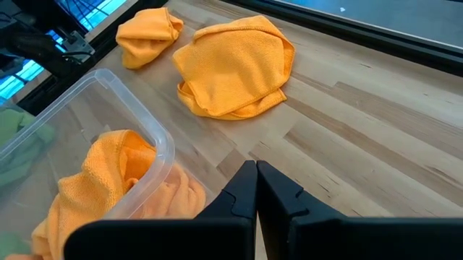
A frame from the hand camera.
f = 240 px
Q: What does the orange towel near x=234, y=64 measure across?
A: Around 197 mm across.
Q: Based on this photo, what's the distance between the green towel near x=17, y=162 and the orange cloth near x=121, y=155?
A: Looks like 114 mm.
Q: How far does the green towel near x=17, y=162 lie from the point of view of this shot?
A: The depth is 265 mm.
